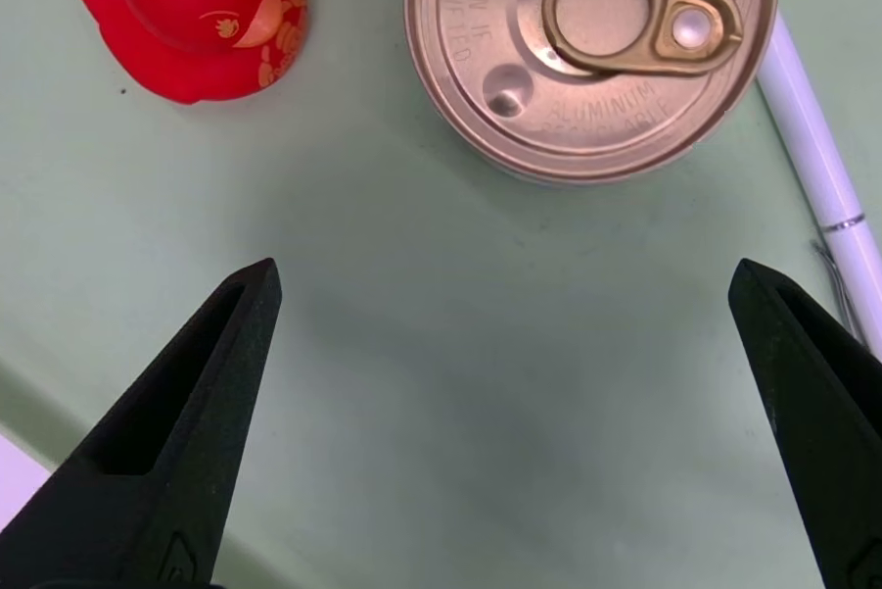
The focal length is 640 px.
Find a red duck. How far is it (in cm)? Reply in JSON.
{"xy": [194, 17], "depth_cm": 12.6}
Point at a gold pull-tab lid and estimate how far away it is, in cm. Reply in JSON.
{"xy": [590, 61], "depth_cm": 11.7}
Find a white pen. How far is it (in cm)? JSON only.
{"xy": [840, 220], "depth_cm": 14.3}
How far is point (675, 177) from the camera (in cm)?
15.2
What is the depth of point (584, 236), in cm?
15.5
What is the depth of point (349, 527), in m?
0.168
